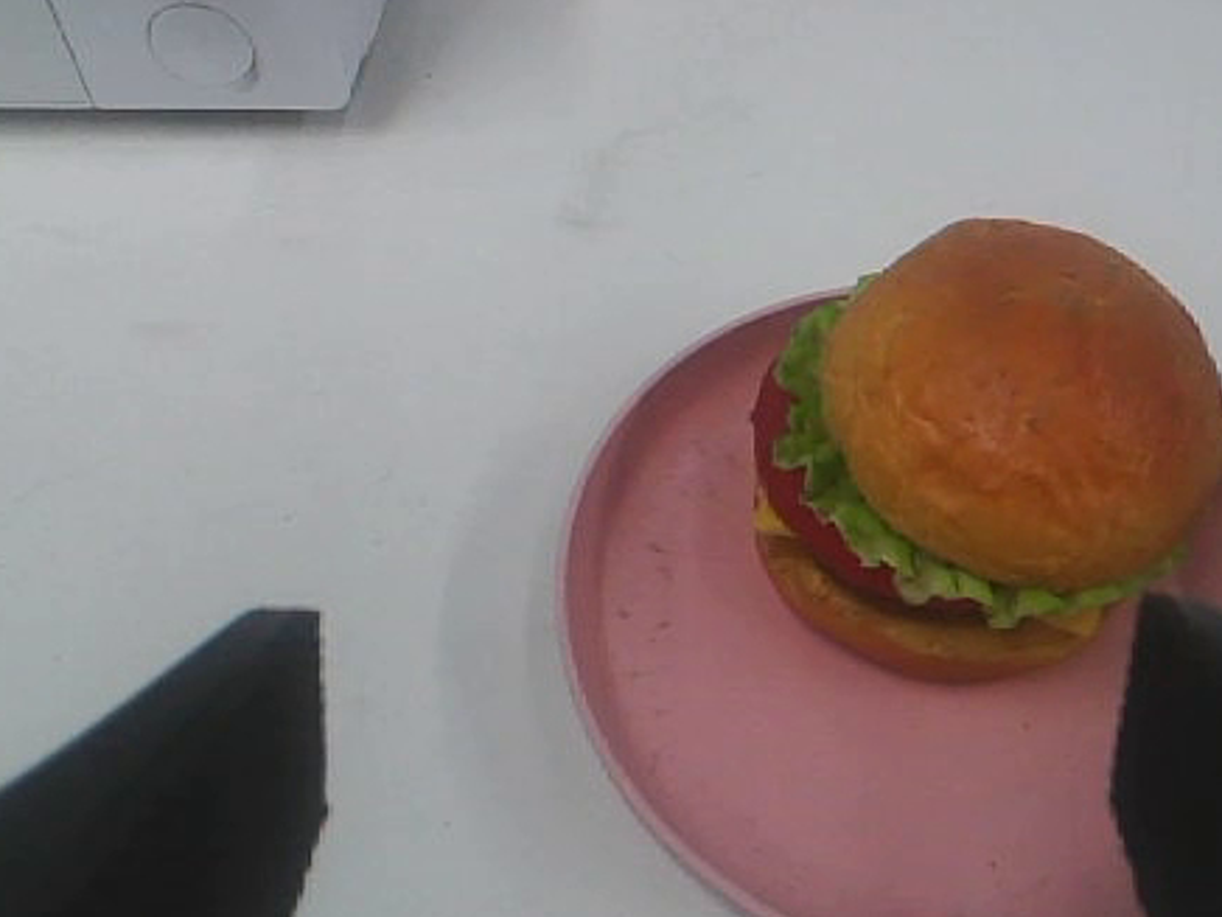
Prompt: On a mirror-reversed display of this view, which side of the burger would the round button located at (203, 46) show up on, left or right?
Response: right

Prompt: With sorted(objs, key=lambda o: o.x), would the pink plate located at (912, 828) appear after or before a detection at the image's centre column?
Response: after

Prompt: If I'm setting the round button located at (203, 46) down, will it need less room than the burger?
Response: yes

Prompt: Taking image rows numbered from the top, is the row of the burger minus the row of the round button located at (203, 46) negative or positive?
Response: positive

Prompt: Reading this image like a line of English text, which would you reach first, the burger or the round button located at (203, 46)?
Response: the round button

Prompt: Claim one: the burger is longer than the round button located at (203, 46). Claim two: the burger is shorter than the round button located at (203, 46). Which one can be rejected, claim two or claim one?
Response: claim two

